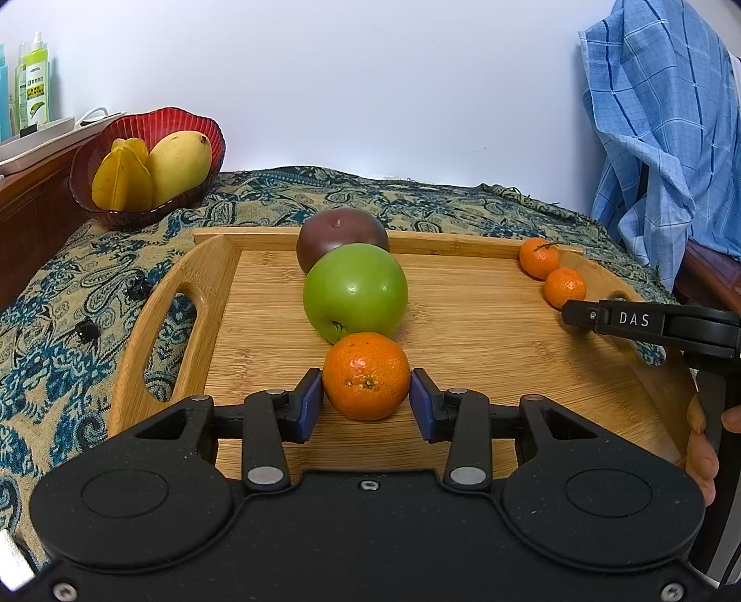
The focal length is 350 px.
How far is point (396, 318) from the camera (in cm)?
17.9
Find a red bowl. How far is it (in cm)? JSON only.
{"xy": [153, 126], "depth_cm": 39.8}
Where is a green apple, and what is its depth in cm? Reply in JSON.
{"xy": [356, 287], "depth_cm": 16.9}
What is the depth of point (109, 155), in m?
0.252
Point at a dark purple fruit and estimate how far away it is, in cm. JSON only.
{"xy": [333, 228], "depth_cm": 22.5}
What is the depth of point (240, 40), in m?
0.437
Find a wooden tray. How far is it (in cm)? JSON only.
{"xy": [480, 324], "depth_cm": 23.0}
